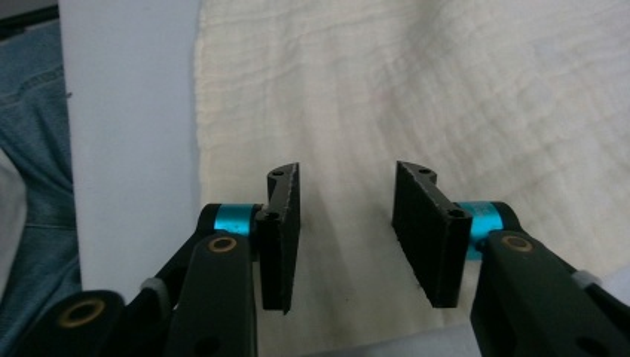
Query: How far into the scene is the spot at pixel 239,37, counting from the camera?
Result: It's 15.4 cm away.
Query: am i right that the spot at pixel 363,97 is further from camera than the spot at pixel 290,26
True or false?
Result: False.
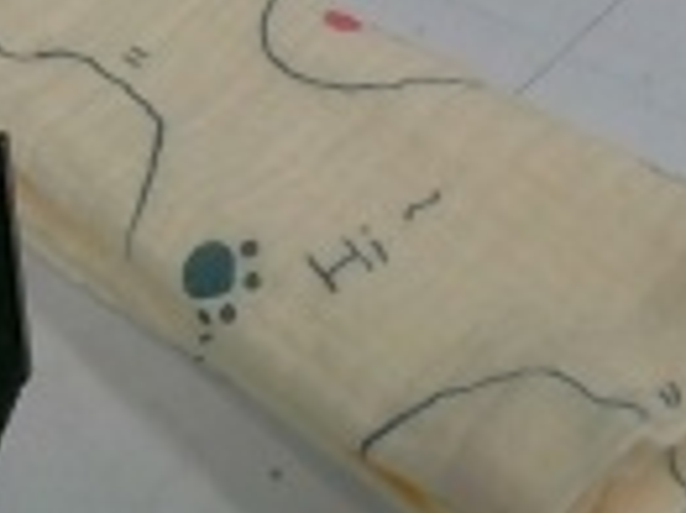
Query: How far into the scene is the spot at pixel 54,264, counting from the camera?
Result: It's 22.6 cm away.
Query: am i right that the spot at pixel 604,358 is further from camera than the spot at pixel 233,405
True or false?
Result: False.
